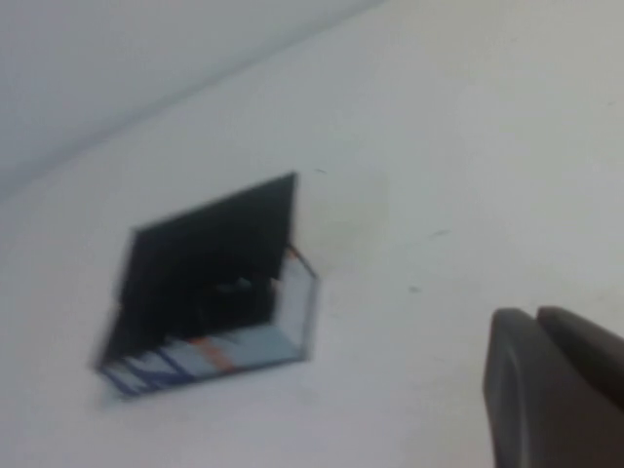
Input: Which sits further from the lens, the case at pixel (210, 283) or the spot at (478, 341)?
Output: The case at pixel (210, 283).
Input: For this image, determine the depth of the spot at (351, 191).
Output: 0.464 meters.
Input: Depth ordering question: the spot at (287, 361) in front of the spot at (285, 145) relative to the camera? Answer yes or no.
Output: Yes.
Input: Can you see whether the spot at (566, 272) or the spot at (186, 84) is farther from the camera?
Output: The spot at (186, 84).
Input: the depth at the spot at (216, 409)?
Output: 0.380 meters.
